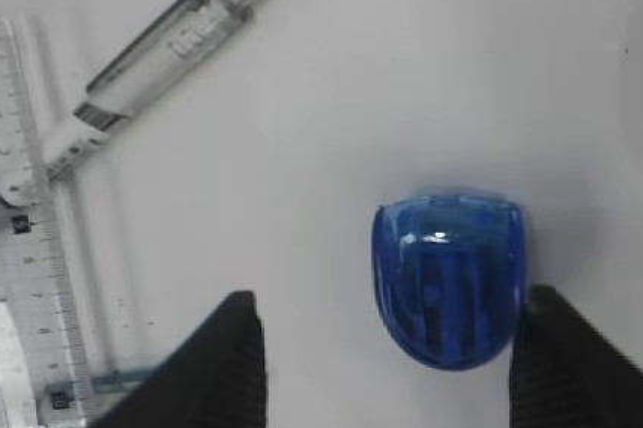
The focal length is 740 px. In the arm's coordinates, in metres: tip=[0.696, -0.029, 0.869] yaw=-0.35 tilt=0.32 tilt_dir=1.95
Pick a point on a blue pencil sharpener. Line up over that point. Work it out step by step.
Blue pencil sharpener: at (445, 251)
Spot straight below the gripper: (428, 217)
Offset right in the picture ≈ 0.005 m
Offset up in the picture ≈ -0.007 m
Picture right, in the arm's axes = (cos(yaw), sin(yaw)) = (cos(-0.35), sin(-0.35)) = (0.939, -0.343)
Picture up, in the arm's axes = (-sin(yaw), cos(yaw)) = (0.343, 0.939)
Move = offset right · picture right + offset up · picture up = 0.005 · (0.939, -0.343) + (-0.007) · (0.343, 0.939) = (0.002, -0.008) m
Target = tip + move = (0.696, -0.029) + (0.002, -0.008) = (0.698, -0.037) m
Distance to move = √(0.002² + (-0.008)²) = 0.008 m
Lined up already (within 0.02 m)? 0.008 < 0.02, so yes
